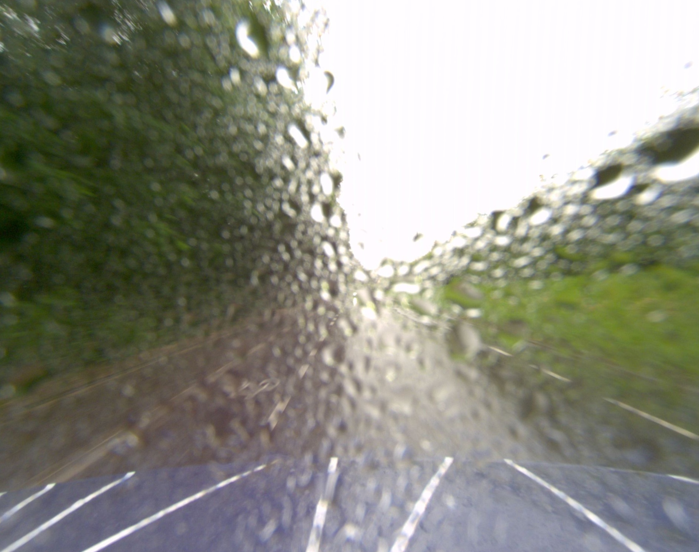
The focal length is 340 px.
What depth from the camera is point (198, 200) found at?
596cm

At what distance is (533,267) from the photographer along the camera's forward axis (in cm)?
1621

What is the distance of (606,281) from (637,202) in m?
2.38

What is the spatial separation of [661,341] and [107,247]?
32.2 feet

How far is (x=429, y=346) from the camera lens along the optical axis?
9342mm

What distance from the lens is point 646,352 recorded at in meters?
6.20

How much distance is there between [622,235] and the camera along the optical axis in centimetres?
1042

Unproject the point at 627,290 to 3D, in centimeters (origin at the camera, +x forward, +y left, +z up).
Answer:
(871, -685, -37)

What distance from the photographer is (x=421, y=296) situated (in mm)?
31617

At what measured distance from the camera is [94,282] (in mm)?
6156

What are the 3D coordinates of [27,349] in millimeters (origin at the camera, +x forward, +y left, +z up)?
(4509, 4515, -1024)

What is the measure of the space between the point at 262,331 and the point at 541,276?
12.3 metres

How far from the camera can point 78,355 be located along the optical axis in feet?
16.7

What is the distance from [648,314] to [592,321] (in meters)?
1.31

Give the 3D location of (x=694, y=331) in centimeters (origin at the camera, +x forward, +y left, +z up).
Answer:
(605, -588, -97)

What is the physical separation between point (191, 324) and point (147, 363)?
2305mm

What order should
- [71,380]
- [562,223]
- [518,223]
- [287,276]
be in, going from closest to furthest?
1. [71,380]
2. [562,223]
3. [518,223]
4. [287,276]

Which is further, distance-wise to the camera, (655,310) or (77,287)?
(655,310)

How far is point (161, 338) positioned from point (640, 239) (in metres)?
13.1

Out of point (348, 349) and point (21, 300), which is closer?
point (21, 300)

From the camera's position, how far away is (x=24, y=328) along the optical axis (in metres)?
4.16

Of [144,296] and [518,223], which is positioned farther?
[518,223]

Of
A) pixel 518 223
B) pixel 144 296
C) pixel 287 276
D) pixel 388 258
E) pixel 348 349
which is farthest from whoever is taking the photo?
pixel 388 258
